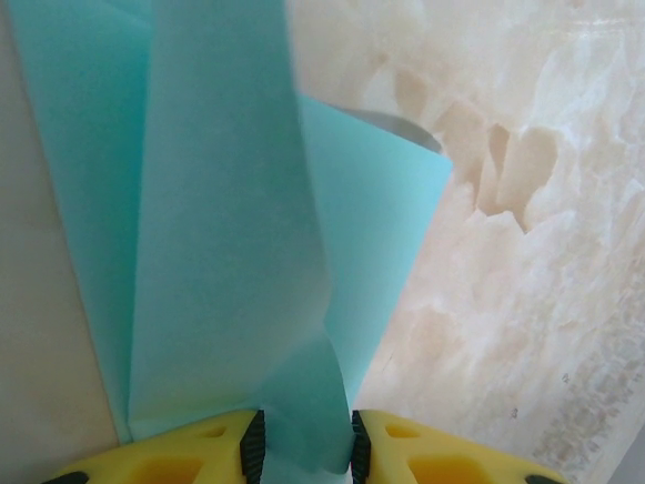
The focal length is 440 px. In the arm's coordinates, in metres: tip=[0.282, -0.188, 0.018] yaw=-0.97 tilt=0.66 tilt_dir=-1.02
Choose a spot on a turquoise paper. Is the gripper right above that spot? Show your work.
Turquoise paper: pixel (245, 222)
Spot straight below the gripper: (305, 429)
Gap right in the image ≈ -0.009 m
Gap up in the image ≈ 0.049 m
Image right, in the arm's axes = (cos(yaw), sin(yaw)) = (cos(-0.97), sin(-0.97)) = (0.565, -0.825)
Image up, in the arm's axes = (-sin(yaw), cos(yaw)) = (0.825, 0.565)
Move = gap right · image right + gap up · image up = -0.009 · (0.565, -0.825) + 0.049 · (0.825, 0.565) = (0.035, 0.035) m
Goal = tip + move = (0.282, -0.188) + (0.035, 0.035) = (0.317, -0.153) m
Distance to move = √(0.035² + 0.035²) = 0.049 m
Lined up (within 0.02 m)? 0.049 ≥ 0.02, so no
